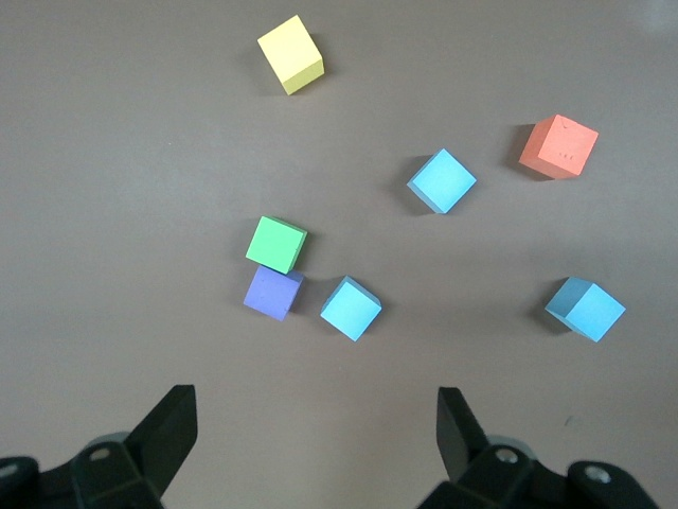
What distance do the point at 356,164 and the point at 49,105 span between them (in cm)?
45.8

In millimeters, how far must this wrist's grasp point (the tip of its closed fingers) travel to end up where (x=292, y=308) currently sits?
462

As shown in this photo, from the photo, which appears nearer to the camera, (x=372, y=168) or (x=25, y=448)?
(x=372, y=168)

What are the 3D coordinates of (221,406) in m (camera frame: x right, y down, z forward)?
(-0.188, 0.230, 0.639)

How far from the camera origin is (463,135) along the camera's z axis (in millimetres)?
593

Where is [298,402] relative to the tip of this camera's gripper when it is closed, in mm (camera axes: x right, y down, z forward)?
(-58, 160, 472)

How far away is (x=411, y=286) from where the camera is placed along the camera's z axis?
0.616 meters

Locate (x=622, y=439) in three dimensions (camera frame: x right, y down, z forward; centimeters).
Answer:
(43.9, 28.3, 63.8)

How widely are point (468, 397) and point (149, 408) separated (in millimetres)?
498

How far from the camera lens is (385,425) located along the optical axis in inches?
25.17

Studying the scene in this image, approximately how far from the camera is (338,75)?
58.6 cm

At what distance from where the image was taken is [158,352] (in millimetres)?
631

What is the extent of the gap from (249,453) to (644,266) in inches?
26.39

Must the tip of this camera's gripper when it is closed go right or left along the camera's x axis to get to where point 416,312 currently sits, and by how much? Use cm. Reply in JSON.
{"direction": "right", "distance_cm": 12.3}

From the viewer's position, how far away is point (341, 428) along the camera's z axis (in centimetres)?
64.0

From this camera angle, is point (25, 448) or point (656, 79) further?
point (25, 448)

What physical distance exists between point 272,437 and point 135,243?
36.6cm

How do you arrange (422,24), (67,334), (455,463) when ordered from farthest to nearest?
1. (67,334)
2. (422,24)
3. (455,463)

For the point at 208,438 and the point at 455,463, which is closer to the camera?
the point at 455,463

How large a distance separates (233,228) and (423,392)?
0.382 m

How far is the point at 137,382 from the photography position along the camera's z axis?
2.085 ft

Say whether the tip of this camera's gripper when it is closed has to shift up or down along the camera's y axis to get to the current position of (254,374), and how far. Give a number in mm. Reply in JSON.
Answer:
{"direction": "down", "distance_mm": 116}

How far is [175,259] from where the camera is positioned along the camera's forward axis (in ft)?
2.020

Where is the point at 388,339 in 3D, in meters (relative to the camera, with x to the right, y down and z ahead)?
(0.070, 0.123, 0.625)

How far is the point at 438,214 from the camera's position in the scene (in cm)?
60.5

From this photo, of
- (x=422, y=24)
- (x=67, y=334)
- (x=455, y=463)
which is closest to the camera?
(x=455, y=463)

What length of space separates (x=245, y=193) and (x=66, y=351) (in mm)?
374
